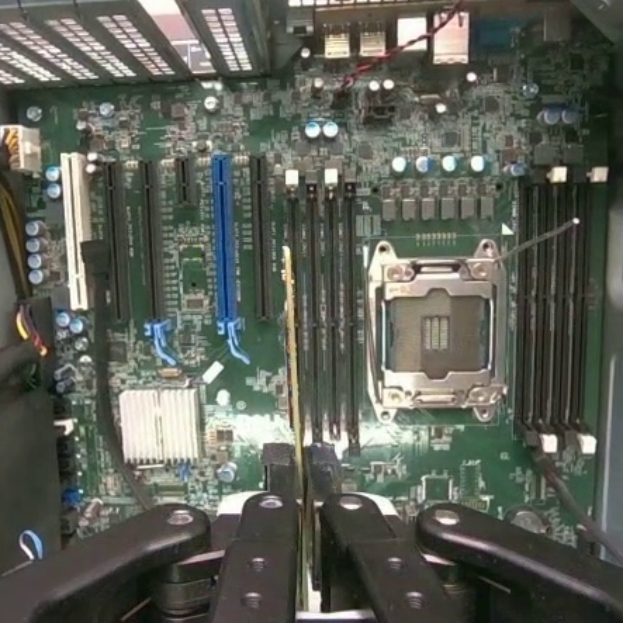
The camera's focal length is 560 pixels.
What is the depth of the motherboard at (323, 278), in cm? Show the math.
True size ≈ 31.8 cm
Edges: (31, 274), (602, 282)
Size in the image = √((602 - 31)² + (282 - 274)²) = 571 px
Depth = focal length × true size / size in the image = 560 × 31.8 / 571 = 31.2 cm
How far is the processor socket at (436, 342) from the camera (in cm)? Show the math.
True size ≈ 8.4 cm
Edges: (435, 258), (437, 409)
Size in the image = √((437 - 435)² + (409 - 258)²) = 151 px
Depth = focal length × true size / size in the image = 560 × 8.4 / 151 = 31.2 cm
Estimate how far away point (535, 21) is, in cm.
27.6
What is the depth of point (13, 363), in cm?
26.3
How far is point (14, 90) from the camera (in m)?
0.309
